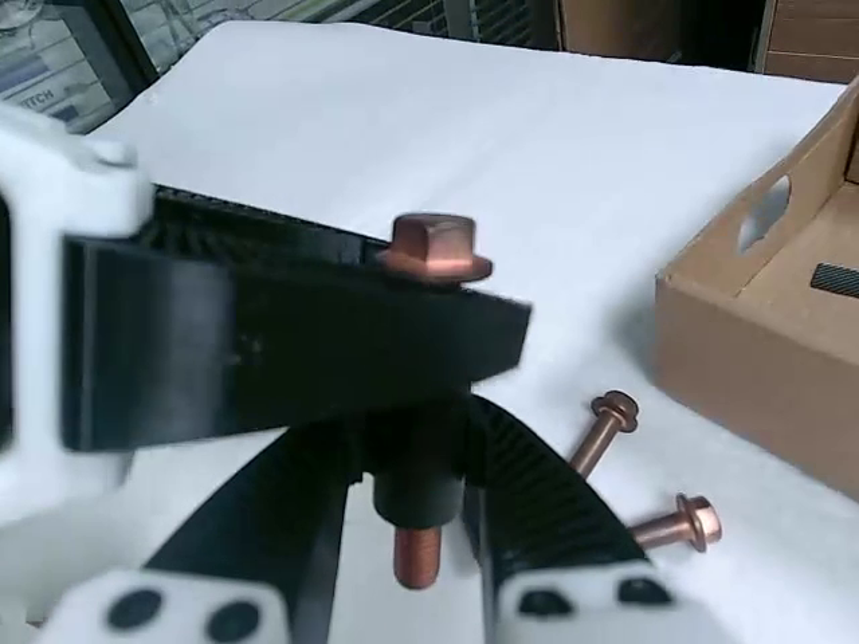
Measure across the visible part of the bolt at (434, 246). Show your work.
Actual size ≈ 1.2 cm
Edges: (434, 213), (434, 283)
Size in pixels = 283 - 213 = 70 px
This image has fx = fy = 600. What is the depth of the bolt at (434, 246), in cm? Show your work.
Distance from the camera = focal length · actual size / size in pixels = 600 · 1.2 / 70 = 10.3 cm
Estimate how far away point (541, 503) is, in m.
0.098
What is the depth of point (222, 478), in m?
0.285
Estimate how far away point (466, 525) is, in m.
0.244
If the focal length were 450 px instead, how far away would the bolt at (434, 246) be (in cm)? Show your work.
Distance from the camera = focal length · actual size / size in pixels = 450 · 1.2 / 70 = 7.7 cm
